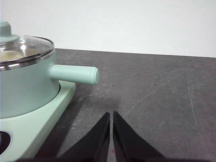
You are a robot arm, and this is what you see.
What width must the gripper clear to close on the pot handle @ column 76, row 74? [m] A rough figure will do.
0.03 meters
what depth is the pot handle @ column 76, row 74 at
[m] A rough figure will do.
0.25 meters
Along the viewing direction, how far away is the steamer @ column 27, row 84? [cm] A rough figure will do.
23 centimeters
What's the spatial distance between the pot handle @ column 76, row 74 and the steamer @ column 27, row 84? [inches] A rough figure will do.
3 inches
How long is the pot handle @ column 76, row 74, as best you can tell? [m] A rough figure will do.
0.09 meters
